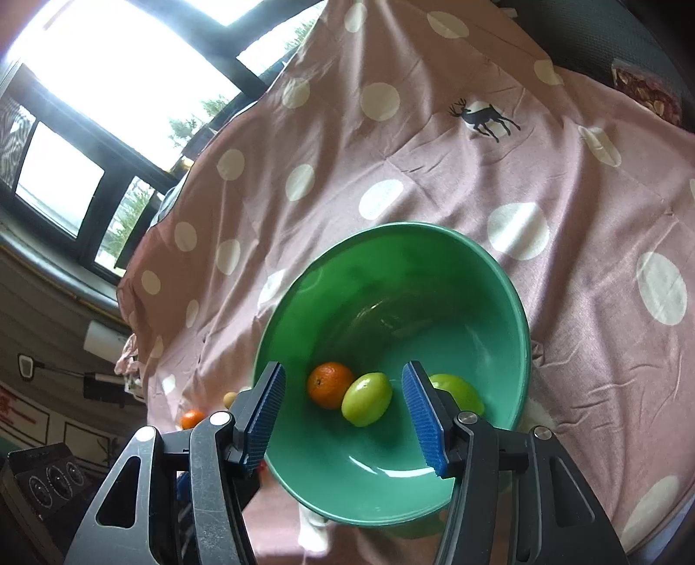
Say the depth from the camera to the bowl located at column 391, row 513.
11.1 centimeters
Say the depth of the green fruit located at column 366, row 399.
19.3 centimeters
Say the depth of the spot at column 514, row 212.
21.5 centimeters
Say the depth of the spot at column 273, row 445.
17.7 centimeters
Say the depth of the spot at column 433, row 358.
20.5 centimeters
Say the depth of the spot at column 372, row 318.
25.2 centimeters
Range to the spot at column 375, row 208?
32.8 centimeters
